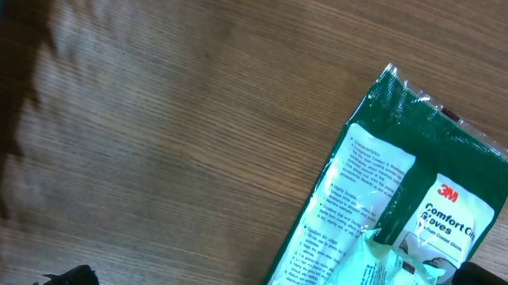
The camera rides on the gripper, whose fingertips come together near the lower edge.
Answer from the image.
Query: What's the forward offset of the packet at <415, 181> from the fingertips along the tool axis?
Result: About 13.1cm
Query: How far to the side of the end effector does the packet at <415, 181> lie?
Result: Right 9.3cm
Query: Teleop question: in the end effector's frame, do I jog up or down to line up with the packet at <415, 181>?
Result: Down
